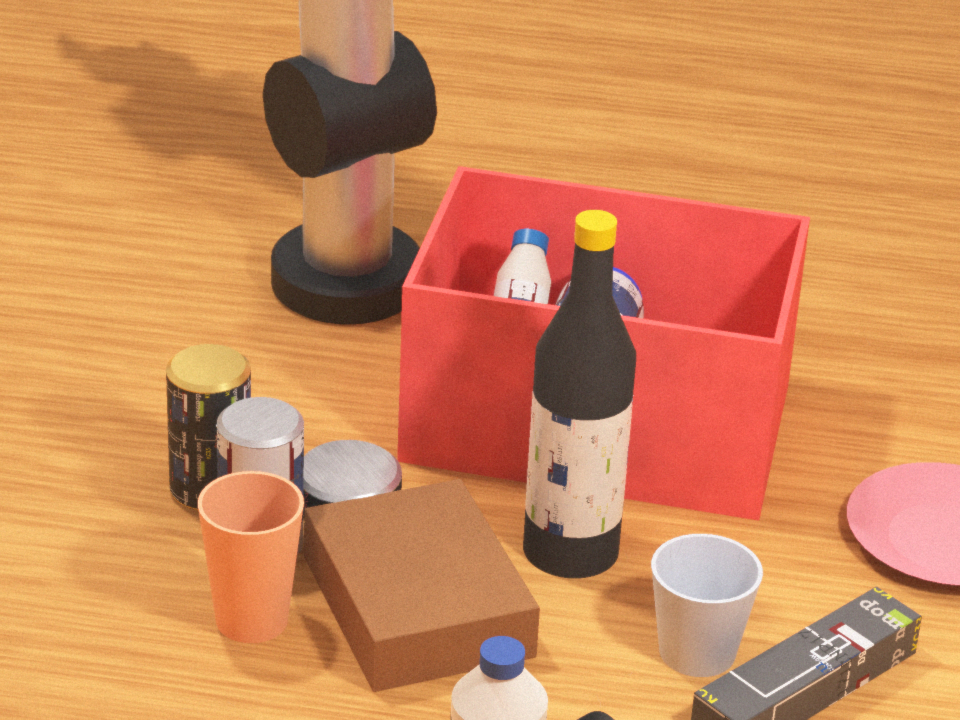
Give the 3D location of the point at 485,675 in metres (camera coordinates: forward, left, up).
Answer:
(1.749, -0.004, -0.211)

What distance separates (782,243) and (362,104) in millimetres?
373

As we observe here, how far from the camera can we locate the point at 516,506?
6.931 feet

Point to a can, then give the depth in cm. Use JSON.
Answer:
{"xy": [198, 413], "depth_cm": 203.2}

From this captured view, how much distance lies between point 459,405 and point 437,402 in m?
0.018

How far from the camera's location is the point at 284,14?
283.1 cm

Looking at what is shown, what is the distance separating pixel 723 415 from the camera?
206.3cm

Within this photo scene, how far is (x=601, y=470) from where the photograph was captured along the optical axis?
1984mm

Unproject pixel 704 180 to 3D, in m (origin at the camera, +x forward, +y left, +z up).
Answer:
(2.568, -0.220, 0.176)

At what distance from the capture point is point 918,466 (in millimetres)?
2149

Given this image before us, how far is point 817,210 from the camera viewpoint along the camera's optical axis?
2.528m

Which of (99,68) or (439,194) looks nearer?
(439,194)

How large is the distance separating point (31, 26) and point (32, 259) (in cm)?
47.3

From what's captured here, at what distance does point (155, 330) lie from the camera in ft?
7.561

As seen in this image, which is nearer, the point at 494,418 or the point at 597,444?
the point at 597,444

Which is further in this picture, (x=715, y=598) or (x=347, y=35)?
(x=347, y=35)

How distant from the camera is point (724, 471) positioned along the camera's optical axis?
209.2cm

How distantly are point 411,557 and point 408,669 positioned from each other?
0.314 feet

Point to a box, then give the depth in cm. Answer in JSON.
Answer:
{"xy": [417, 582], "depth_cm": 194.7}
